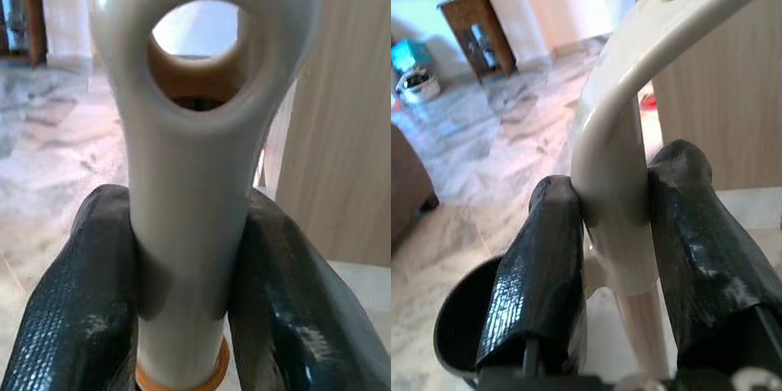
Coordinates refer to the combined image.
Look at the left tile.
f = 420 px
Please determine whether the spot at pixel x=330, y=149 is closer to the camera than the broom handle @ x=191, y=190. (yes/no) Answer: No.
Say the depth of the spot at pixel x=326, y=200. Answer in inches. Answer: 47.1
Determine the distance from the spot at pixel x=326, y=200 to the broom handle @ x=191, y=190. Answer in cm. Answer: 118.6
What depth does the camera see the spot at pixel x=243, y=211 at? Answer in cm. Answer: 7.4
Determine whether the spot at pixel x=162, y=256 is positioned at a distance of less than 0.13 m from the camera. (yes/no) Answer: Yes.
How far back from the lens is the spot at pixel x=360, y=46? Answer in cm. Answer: 99.1
